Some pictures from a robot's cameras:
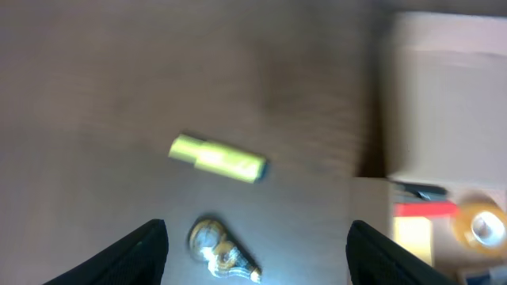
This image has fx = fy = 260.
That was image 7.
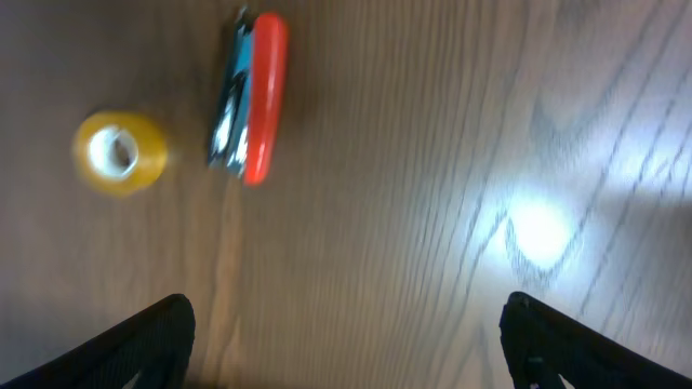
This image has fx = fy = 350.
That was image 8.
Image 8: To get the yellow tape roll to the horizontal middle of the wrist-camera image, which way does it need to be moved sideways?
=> Right
